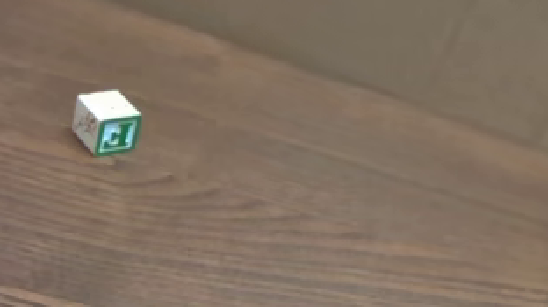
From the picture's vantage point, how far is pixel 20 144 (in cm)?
38.1

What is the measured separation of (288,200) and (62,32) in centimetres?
25.8

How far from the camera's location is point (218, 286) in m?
0.326

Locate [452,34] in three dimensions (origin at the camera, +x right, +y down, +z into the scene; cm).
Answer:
(18.9, -12.7, 58.6)

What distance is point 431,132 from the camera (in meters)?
0.580

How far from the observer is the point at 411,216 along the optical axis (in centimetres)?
43.9

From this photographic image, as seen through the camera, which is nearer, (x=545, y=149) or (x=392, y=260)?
(x=392, y=260)

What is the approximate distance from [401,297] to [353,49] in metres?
0.323

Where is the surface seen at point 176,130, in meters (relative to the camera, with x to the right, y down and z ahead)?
(-0.071, -0.017, 0.445)

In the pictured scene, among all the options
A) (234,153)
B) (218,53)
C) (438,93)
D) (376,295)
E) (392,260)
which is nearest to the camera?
(376,295)

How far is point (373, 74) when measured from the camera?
2.035 feet

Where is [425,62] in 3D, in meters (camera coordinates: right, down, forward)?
(0.166, -0.099, 0.605)

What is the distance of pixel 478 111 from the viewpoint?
2.052ft

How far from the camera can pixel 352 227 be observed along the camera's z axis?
1.330 feet

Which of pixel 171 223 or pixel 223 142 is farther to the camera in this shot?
pixel 223 142

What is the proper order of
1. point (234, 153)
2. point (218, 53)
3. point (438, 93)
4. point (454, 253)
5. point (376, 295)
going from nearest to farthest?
point (376, 295), point (454, 253), point (234, 153), point (218, 53), point (438, 93)

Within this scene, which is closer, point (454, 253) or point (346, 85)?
point (454, 253)

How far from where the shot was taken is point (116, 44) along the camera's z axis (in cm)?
53.0

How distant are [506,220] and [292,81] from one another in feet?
0.814

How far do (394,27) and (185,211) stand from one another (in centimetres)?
33.3

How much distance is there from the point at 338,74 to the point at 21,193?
368mm

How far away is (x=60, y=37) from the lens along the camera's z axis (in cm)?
51.1

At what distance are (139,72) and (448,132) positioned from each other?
12.44 inches
